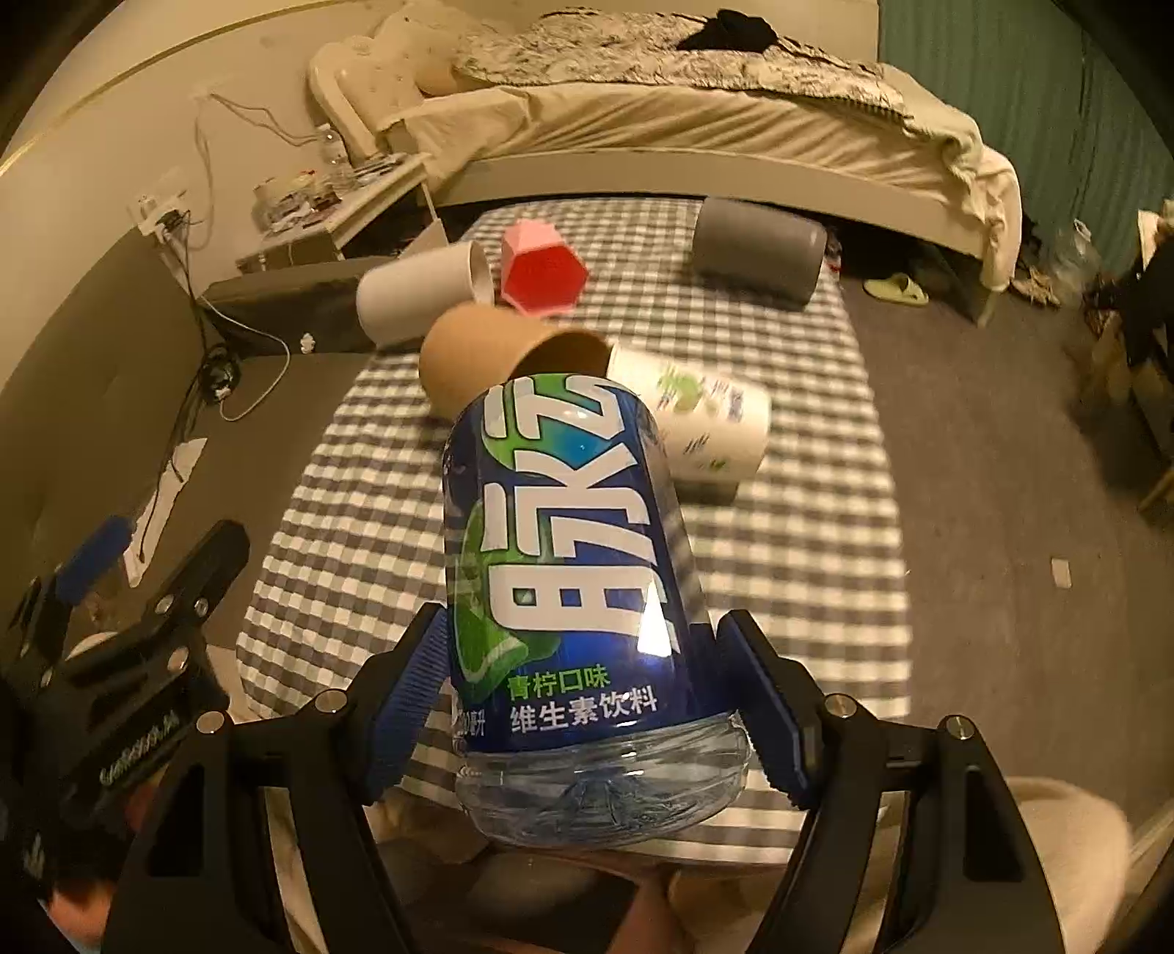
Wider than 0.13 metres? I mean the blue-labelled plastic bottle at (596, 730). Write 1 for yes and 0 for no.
0

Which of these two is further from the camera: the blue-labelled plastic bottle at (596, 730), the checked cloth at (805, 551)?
The checked cloth

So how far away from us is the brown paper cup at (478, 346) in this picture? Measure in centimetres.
21 centimetres

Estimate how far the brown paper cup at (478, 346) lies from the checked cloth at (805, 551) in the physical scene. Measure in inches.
8 inches

